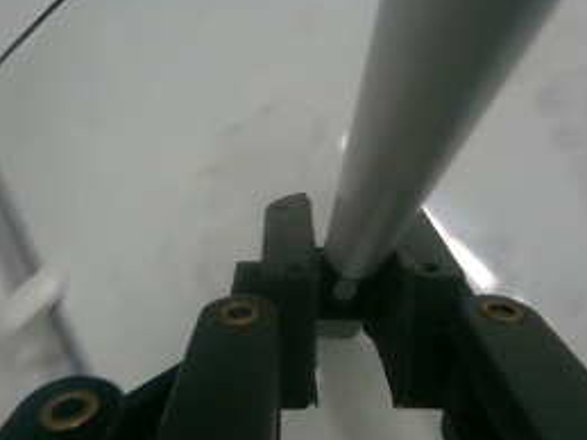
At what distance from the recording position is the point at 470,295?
0.074 m

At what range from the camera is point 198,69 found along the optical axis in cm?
16.4

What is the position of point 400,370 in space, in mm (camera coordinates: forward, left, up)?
(77, -17, -23)

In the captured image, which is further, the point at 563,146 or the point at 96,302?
the point at 96,302

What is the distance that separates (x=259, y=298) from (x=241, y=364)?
0.015 meters

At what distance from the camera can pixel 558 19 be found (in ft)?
0.404

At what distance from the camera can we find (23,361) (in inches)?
6.72

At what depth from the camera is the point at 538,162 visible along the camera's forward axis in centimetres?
11.4

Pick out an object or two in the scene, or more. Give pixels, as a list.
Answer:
- grey marker (440, 82)

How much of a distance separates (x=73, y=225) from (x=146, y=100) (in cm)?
4.8

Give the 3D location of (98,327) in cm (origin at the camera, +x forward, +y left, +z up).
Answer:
(14.5, 5.7, -3.1)

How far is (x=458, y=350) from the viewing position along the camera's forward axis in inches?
2.74

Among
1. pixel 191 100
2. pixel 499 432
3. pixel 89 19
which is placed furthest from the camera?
pixel 89 19

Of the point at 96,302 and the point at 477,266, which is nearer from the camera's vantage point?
the point at 477,266

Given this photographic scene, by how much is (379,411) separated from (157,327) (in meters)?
0.065

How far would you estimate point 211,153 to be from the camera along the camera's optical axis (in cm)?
15.0

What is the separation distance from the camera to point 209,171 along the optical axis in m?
0.148
